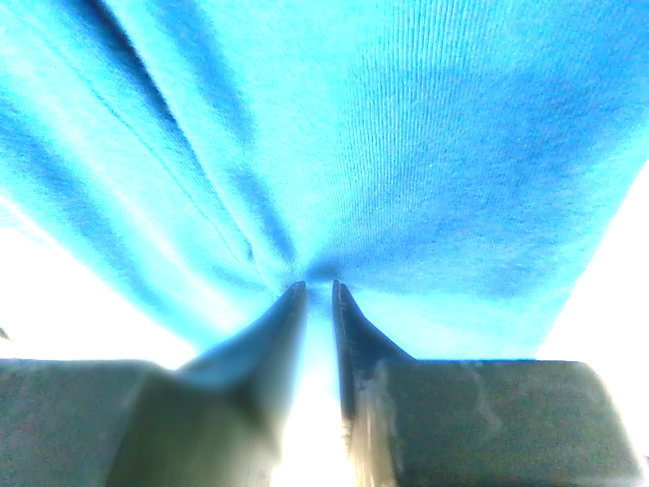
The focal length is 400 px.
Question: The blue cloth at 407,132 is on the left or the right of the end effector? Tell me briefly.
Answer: Going by the photo, right.

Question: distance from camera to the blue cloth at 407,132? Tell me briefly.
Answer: The depth is 3.5 inches.

